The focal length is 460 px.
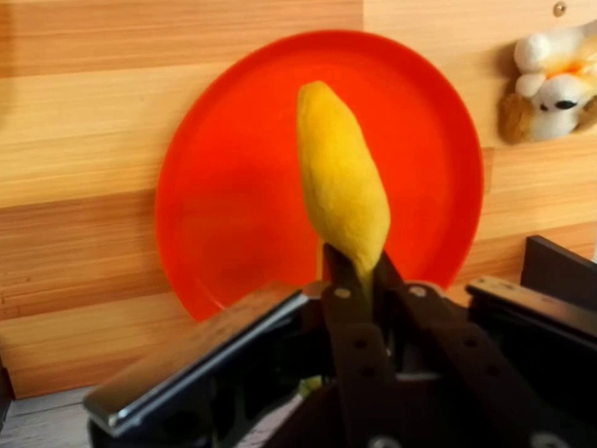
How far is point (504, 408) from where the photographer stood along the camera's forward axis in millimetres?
78

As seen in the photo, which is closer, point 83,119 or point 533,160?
point 83,119

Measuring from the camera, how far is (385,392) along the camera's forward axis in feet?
0.27

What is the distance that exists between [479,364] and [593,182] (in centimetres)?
27.4

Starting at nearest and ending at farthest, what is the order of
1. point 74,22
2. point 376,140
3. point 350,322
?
point 350,322 → point 74,22 → point 376,140

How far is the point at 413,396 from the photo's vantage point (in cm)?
9.0

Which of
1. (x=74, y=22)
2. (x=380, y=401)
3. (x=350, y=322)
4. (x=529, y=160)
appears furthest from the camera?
(x=529, y=160)

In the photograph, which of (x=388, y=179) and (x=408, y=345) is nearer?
(x=408, y=345)

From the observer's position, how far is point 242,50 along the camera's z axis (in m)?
0.23

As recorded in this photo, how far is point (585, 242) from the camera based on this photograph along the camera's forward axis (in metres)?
0.32

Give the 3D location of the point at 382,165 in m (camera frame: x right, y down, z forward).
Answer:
(0.048, -0.033, 0.263)

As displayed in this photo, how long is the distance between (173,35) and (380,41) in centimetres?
10.2

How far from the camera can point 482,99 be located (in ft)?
0.89

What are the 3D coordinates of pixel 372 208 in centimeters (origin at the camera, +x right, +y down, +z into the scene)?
(2.4, -0.5, 15.0)

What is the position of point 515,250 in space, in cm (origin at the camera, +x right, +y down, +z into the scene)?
(14.4, 1.8, 31.0)

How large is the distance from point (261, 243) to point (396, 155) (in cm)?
9.2

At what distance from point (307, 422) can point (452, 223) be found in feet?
0.71

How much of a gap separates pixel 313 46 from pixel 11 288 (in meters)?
0.20

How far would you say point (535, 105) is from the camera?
257 mm

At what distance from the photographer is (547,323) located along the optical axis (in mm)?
111

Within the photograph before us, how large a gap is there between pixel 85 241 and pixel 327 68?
15.6cm

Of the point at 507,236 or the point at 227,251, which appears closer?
the point at 227,251

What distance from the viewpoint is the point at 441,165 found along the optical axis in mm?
268
